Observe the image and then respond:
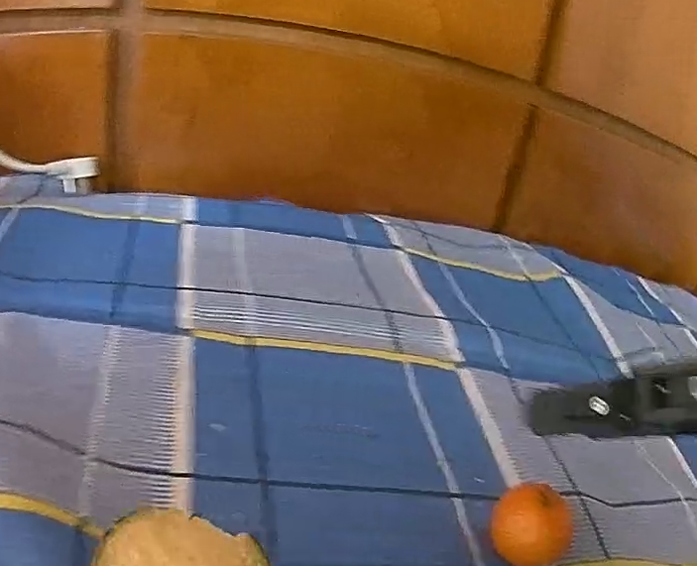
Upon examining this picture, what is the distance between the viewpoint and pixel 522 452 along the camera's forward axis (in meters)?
0.325

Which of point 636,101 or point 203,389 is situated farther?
point 636,101

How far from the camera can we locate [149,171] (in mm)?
525

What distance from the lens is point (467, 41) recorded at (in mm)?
537

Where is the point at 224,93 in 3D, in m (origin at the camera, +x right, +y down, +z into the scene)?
(-0.097, -0.169, 0.511)

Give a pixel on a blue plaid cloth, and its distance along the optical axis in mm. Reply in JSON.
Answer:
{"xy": [285, 350], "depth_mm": 348}

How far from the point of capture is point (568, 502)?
297 millimetres

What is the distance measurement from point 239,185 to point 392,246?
0.493 ft

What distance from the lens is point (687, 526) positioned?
0.310 meters

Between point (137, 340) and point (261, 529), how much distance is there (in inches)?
5.38

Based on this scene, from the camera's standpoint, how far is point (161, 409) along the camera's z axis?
0.276 meters

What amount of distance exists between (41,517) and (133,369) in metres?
0.123

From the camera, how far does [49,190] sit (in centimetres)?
47.7

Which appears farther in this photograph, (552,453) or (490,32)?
(490,32)

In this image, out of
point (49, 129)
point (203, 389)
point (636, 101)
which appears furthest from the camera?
point (636, 101)

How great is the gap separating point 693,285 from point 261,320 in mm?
657

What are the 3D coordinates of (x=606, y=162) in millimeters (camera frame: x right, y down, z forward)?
(290, -147, 631)

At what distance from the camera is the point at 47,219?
0.414 metres
